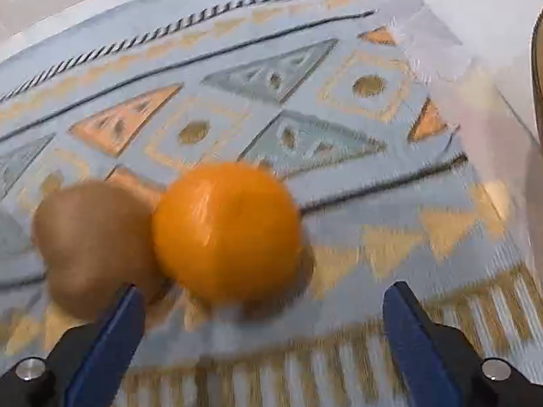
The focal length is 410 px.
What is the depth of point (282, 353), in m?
0.15
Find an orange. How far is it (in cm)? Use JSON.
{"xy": [227, 239], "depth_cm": 14.0}
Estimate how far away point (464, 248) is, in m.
0.15
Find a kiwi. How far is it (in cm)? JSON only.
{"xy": [92, 229], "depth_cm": 14.8}
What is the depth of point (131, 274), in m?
0.15
